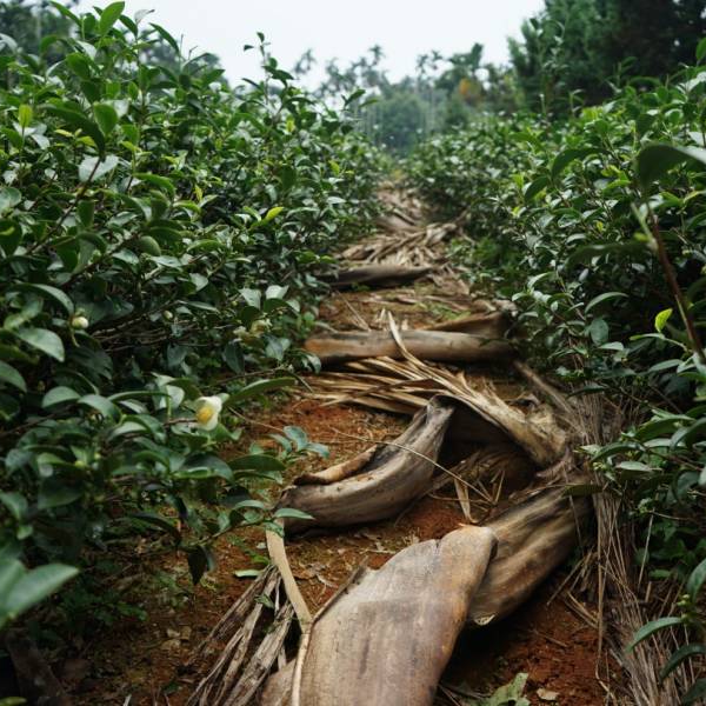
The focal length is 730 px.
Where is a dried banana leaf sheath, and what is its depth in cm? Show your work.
Position in the image: (413, 345)
Endpoints: (305, 345), (512, 350)
Span in the image = sqrt((512 - 305)**2 + (350 - 345)**2) = 207 px
Actual span ~ 46.1 cm
Distance from the camera = focal length * actual span / span in the image = 730 * 46.1 / 207 = 162.6 cm
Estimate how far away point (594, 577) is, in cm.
109.2
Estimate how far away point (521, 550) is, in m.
1.080
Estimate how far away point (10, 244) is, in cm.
76.0
